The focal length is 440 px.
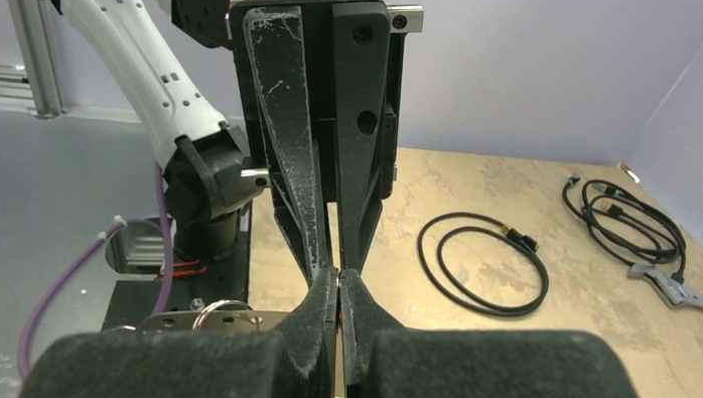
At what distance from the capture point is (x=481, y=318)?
49.9 centimetres

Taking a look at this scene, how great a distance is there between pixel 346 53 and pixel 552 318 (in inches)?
18.65

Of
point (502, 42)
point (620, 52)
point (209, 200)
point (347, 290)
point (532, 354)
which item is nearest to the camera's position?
point (532, 354)

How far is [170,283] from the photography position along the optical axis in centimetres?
43.8

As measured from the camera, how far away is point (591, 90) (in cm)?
77.7

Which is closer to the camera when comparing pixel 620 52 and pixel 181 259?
pixel 181 259

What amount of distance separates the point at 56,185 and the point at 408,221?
1.470ft

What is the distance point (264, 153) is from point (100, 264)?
1.096ft

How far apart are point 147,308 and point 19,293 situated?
0.119 metres

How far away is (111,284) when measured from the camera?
43.3 cm

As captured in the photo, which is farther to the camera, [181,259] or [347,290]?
[181,259]

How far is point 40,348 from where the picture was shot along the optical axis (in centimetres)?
37.2

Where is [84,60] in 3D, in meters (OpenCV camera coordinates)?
(-0.386, -0.199, 0.616)

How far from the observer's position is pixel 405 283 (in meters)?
0.519

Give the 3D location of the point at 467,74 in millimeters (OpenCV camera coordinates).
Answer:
(192, -206, 718)

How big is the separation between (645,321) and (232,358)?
0.647 m

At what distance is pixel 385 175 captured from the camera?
214mm

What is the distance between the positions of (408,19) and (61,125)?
2.047 ft

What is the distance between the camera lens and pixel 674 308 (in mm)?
574

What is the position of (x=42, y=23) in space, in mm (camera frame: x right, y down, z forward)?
(-410, -232, 562)

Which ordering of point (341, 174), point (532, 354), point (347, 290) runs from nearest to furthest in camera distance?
point (532, 354), point (347, 290), point (341, 174)

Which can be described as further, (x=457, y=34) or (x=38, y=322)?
(x=457, y=34)

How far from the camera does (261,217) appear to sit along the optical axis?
559 mm
